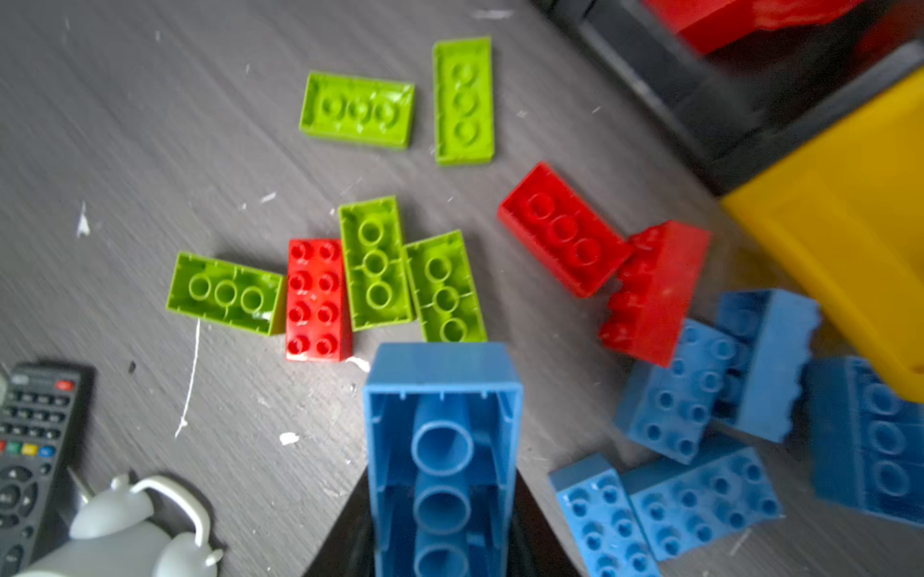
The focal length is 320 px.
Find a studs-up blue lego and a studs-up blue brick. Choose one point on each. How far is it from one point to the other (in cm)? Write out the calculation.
Studs-up blue lego: pixel (669, 399), depth ≈ 15.8 cm
Studs-up blue brick: pixel (608, 533), depth ≈ 16.0 cm
Difference in the image plane ≈ 6.9 cm
Depth difference = 16.0 − 15.8 = 0.2 cm
Straight-line distance = √(difference in the image plane² + depth difference²) = √(6.9² + 0.2²) = 6.9 cm
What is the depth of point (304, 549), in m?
0.191
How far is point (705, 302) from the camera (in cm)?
17.9
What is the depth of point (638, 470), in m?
0.175
